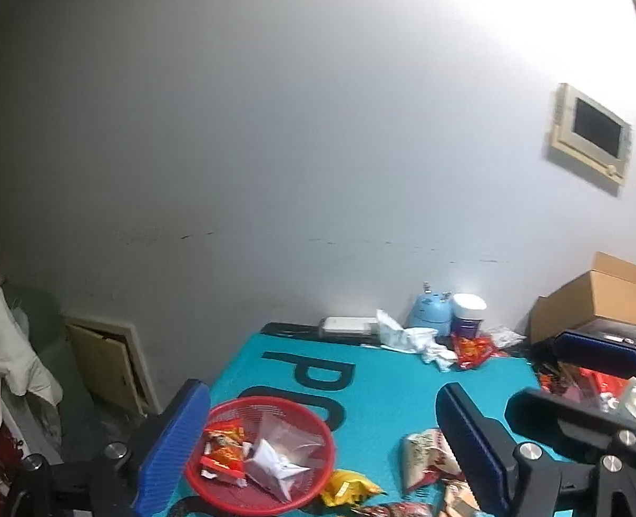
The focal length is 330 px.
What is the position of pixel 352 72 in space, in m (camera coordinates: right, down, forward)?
(0.066, -0.367, 0.560)

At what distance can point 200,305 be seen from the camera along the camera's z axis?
2.533ft

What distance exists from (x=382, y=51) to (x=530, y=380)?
0.691 meters

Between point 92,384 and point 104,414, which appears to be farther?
point 104,414

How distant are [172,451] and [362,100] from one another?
63.3cm

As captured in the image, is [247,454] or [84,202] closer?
[247,454]

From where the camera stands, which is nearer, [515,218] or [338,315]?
[515,218]

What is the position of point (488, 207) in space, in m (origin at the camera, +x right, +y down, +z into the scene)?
(0.345, -0.112, 0.589)

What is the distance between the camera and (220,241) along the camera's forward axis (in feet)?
2.333

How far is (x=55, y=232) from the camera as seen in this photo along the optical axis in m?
0.803

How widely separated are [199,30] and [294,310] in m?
0.698

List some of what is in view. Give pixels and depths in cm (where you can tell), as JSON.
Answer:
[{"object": "red basket", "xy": [264, 504]}, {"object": "red-orange snack packet", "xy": [223, 454], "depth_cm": 30.5}, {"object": "clear plastic bag", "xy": [281, 458]}, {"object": "yellow packet", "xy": [348, 488], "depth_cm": 27.1}, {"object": "blue figurine", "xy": [429, 311], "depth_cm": 60.1}, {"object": "tabletop", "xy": [389, 388], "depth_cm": 50.0}]

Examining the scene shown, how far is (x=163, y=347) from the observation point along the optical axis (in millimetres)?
841

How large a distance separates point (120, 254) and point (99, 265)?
4.27 inches

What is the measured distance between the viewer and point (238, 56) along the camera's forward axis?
1.904ft

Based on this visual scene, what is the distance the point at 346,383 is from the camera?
514mm

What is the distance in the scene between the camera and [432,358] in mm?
552

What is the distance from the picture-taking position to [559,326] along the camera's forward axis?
0.497 m
